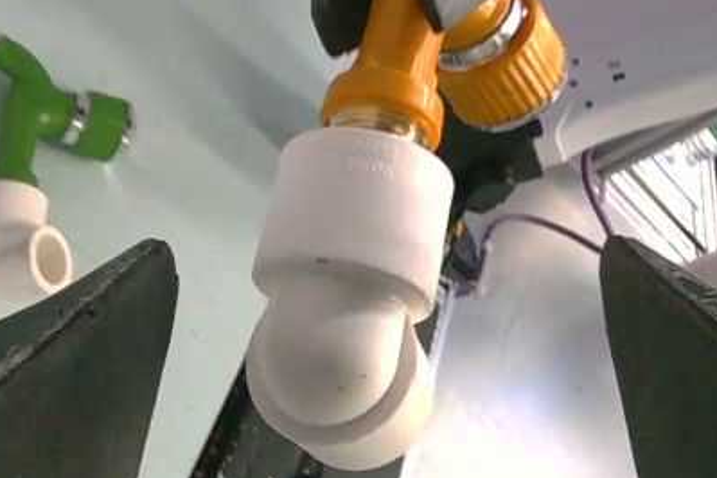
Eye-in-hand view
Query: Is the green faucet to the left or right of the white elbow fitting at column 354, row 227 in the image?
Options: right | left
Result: left
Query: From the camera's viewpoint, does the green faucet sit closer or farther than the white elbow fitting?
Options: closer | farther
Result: farther
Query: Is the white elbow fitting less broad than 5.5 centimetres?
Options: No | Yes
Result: Yes
